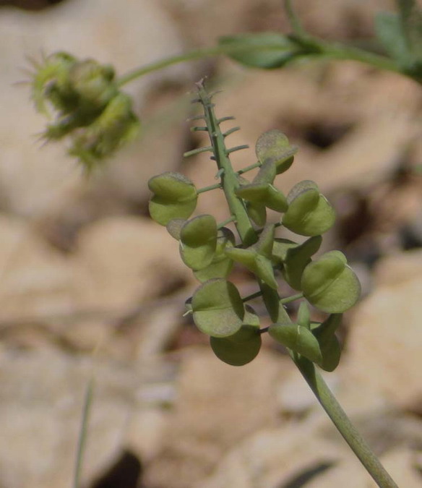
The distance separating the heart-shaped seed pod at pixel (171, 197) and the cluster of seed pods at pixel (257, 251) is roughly 1.2 centimeters.
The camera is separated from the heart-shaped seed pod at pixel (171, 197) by 12.8 centimeters.
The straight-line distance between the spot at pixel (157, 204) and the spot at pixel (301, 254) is 1.6 centimeters.
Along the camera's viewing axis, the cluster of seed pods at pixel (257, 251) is 12.3 centimeters out.
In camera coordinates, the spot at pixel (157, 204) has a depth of 12.8 centimeters.
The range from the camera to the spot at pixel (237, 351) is 12.8 centimeters.
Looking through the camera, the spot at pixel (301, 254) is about 12.7 centimeters away.
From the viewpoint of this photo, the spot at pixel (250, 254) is 12.1 centimeters away.
